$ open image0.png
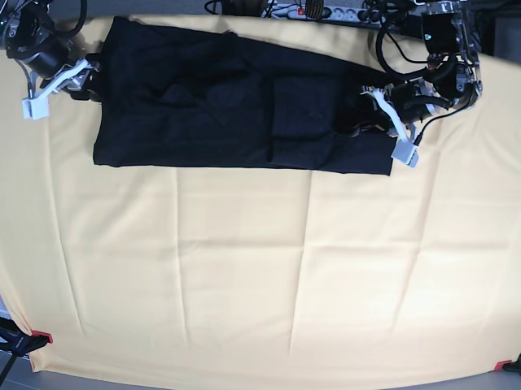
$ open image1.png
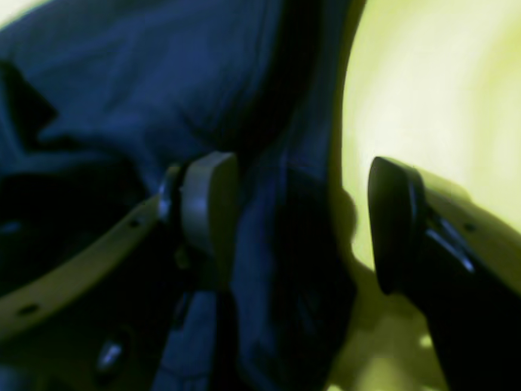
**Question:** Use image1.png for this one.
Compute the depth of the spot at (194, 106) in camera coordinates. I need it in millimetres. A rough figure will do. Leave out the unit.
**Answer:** 149

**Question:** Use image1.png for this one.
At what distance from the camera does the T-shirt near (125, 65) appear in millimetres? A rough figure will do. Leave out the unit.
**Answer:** 179

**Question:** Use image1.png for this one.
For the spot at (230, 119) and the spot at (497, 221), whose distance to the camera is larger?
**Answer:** spot at (230, 119)

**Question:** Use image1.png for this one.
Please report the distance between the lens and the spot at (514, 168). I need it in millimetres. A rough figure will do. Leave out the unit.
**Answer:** 101

